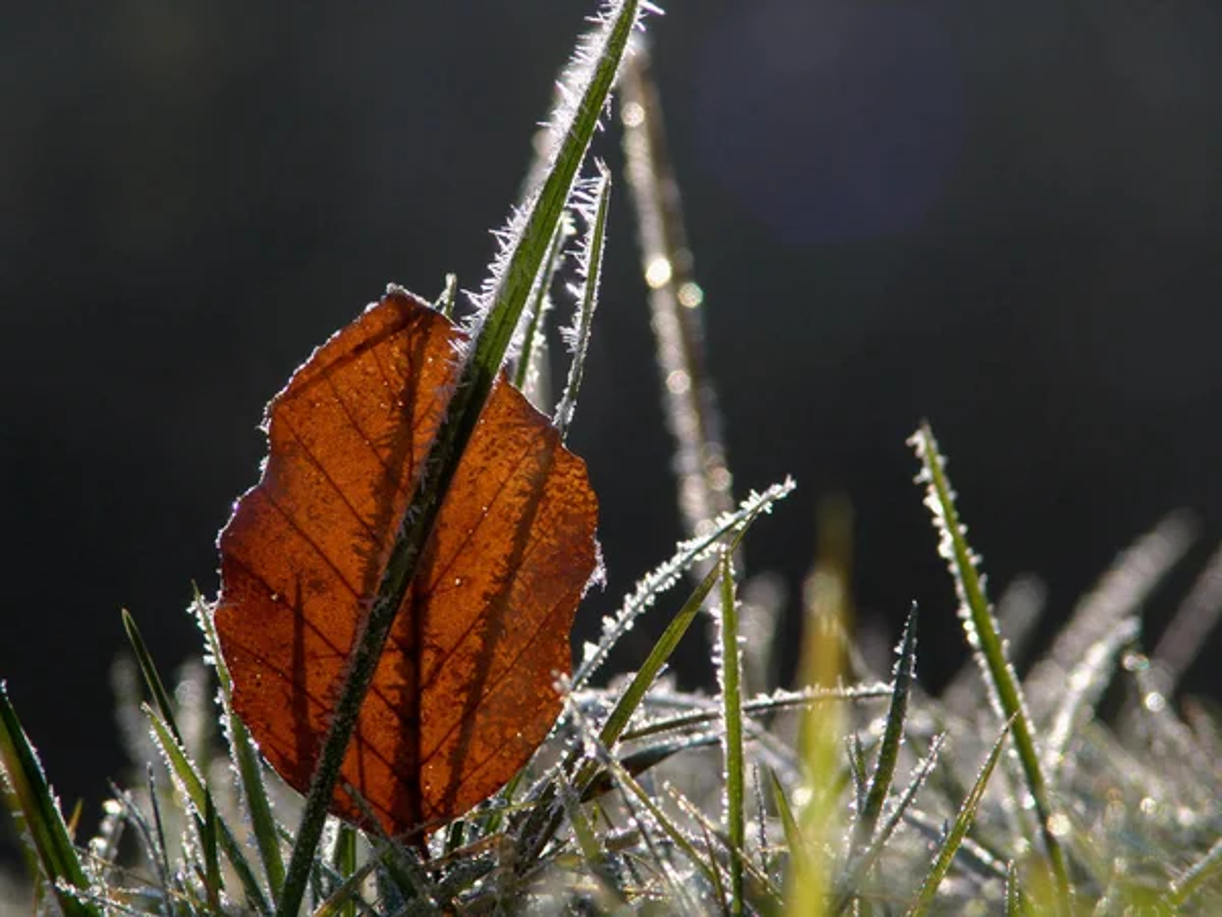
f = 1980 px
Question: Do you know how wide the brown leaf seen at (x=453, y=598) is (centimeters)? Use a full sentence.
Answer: The span of the brown leaf seen at (x=453, y=598) from edge to edge is 3.8 cm.

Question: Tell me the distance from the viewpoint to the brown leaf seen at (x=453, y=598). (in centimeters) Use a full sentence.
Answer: The estimated depth of the brown leaf seen at (x=453, y=598) from the camera is 20.9 cm.

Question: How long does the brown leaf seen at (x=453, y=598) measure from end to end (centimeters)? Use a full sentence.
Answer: The actual length of the brown leaf seen at (x=453, y=598) is close to 5.6 cm.

